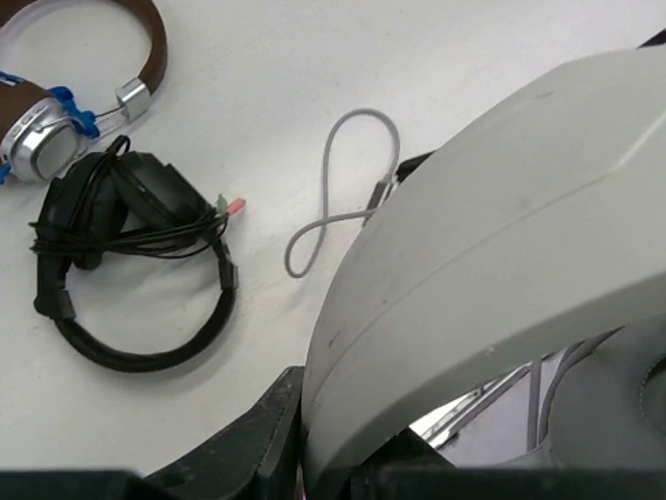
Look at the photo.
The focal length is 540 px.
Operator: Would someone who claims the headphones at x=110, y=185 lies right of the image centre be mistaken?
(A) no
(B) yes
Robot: (B)
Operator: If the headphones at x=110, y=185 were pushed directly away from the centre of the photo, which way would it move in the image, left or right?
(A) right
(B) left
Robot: (B)
